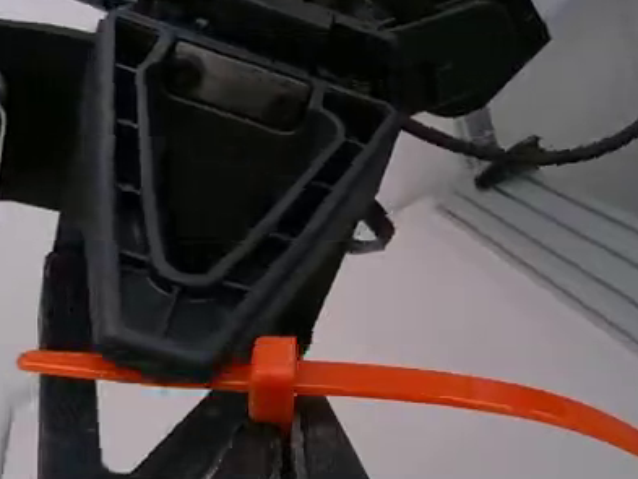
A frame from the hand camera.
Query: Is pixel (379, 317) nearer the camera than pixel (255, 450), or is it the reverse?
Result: pixel (255, 450)
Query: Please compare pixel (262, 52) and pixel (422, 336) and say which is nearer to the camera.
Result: pixel (262, 52)
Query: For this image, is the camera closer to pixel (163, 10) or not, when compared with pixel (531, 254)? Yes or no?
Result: yes
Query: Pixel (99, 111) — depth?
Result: 10 centimeters
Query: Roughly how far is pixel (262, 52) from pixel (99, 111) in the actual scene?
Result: 6 centimeters
